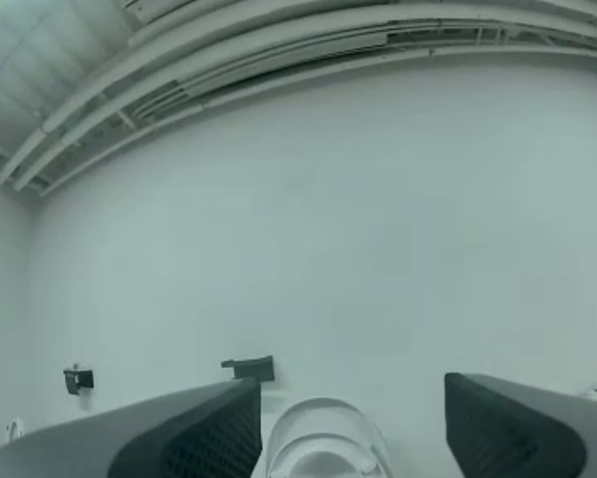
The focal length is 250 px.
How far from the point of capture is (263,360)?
920mm

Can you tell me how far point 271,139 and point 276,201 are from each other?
39.2 centimetres

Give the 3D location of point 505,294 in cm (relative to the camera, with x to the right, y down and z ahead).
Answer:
(80.0, 21.8, 76.3)

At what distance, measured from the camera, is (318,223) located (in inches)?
43.29

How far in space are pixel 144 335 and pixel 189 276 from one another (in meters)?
0.39

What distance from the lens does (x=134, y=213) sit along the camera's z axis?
1477 mm

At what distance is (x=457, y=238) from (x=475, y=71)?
1.20m

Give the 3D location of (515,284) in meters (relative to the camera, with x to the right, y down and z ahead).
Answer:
(0.853, 0.179, 0.761)

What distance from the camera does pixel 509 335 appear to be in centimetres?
70.8

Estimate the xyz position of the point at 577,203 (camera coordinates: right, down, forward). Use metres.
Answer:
(1.323, -0.206, 0.763)

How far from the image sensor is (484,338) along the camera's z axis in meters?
0.74

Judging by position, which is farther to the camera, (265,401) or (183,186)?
(183,186)

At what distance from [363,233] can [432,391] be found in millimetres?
683

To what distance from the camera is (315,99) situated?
4.533 feet

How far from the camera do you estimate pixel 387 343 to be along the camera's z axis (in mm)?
850

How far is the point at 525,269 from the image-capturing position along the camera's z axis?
0.77 m

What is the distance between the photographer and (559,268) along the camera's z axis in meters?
0.71

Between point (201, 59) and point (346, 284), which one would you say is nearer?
point (346, 284)

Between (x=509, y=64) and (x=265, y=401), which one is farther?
(x=509, y=64)

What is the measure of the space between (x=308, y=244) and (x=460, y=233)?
64.7 centimetres

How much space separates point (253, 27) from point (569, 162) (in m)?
1.83
